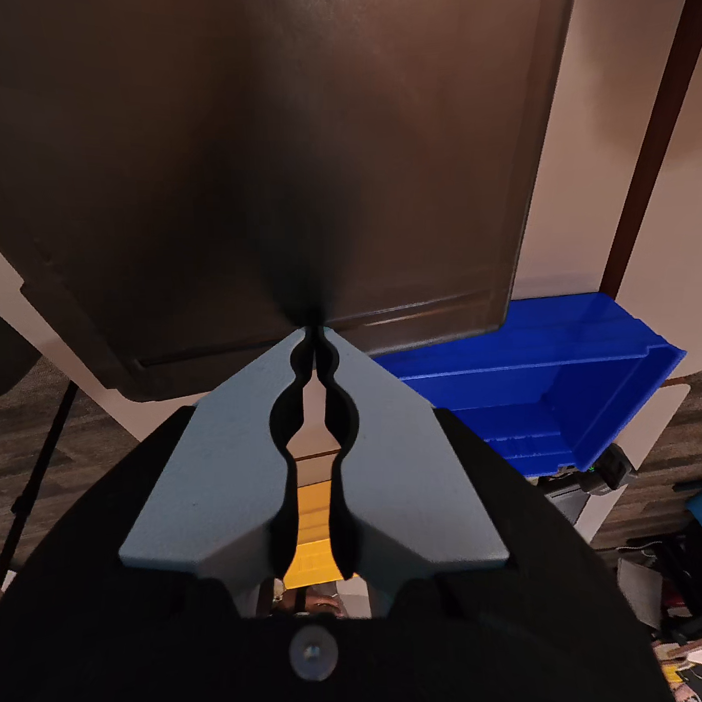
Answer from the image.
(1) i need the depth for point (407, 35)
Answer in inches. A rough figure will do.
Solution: 4 inches
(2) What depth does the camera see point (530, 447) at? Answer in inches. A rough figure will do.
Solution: 22 inches
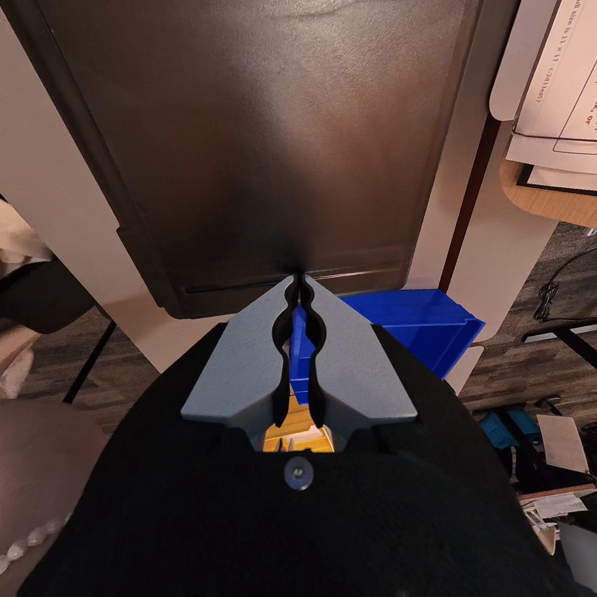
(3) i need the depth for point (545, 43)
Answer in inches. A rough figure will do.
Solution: 7 inches
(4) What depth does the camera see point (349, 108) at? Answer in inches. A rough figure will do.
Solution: 4 inches
